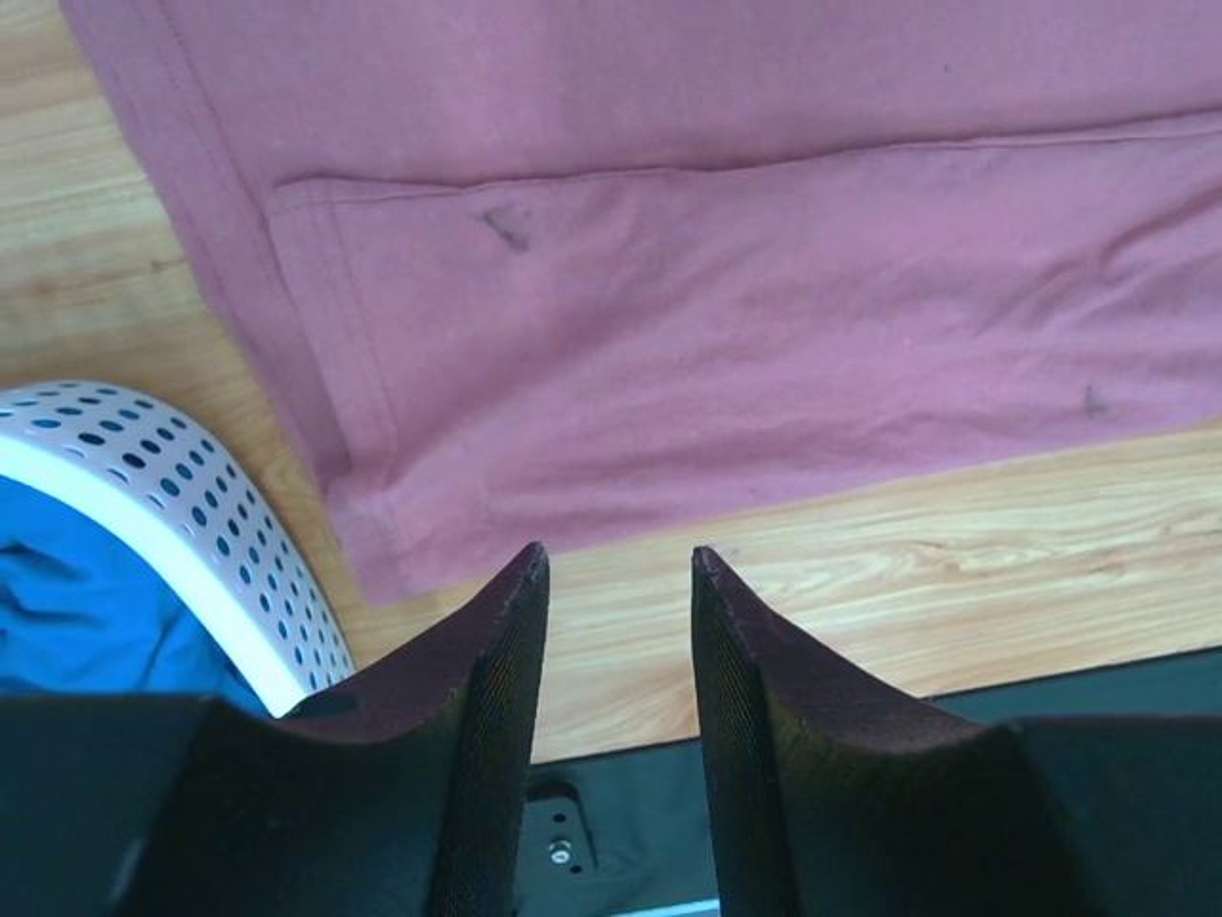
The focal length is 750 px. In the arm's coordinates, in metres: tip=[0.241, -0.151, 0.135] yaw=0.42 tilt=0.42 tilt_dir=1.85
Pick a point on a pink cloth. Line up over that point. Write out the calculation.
Pink cloth: pixel (566, 276)
Going straight down, the gripper lands at: (598, 366)
Offset right in the image: about -0.011 m
Offset up in the image: about 0.032 m
Image right, in the arm's axes = (cos(yaw), sin(yaw)) = (cos(0.42), sin(0.42)) = (0.913, 0.408)
Image up, in the arm's axes = (-sin(yaw), cos(yaw)) = (-0.408, 0.913)
Move = offset right * image right + offset up * image up = -0.011 * (0.913, 0.408) + 0.032 * (-0.408, 0.913) = (-0.023, 0.025) m
Target = tip + move = (0.241, -0.151) + (-0.023, 0.025) = (0.218, -0.126) m
Length of the move = sqrt((-0.023)^2 + 0.025^2) = 0.034 m
Lined up before the move (within 0.02 m)? 0.034 >= 0.02, so no
